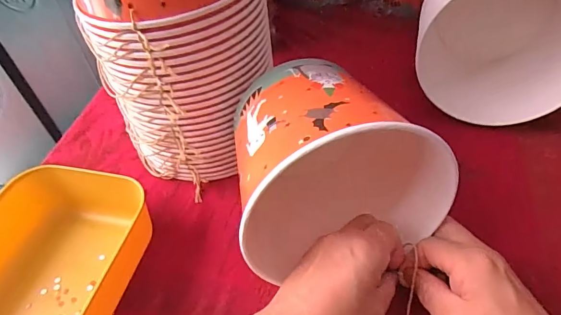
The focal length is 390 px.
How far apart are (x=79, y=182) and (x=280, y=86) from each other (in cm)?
21.9

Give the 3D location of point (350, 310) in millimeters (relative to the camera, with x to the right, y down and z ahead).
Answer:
(46, 101, 254)

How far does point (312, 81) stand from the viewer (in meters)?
0.30

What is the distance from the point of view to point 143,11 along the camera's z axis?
28.0 cm

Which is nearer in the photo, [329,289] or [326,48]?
[329,289]

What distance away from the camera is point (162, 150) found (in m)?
0.39

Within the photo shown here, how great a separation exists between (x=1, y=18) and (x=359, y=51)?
1.864 feet

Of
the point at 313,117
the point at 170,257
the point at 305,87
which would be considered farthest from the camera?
the point at 170,257

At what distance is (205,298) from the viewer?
33.7 cm

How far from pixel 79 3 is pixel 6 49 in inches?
18.37

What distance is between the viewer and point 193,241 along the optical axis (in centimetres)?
37.5

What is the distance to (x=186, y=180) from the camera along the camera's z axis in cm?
42.7

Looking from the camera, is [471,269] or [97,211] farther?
[97,211]

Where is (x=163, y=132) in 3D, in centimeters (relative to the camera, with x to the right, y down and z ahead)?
(-11.4, -2.4, 37.4)

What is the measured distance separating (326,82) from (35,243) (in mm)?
314

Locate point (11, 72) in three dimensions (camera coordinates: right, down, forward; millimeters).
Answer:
(-477, -150, 685)

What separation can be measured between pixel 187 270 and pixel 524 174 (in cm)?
35.3

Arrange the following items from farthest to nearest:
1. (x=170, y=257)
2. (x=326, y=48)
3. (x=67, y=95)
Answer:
(x=67, y=95) → (x=326, y=48) → (x=170, y=257)

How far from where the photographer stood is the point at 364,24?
618 millimetres

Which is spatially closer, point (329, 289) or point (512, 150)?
point (329, 289)

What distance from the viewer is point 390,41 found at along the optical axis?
566mm

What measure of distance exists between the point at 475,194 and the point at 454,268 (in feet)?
0.53

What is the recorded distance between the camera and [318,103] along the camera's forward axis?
269 millimetres
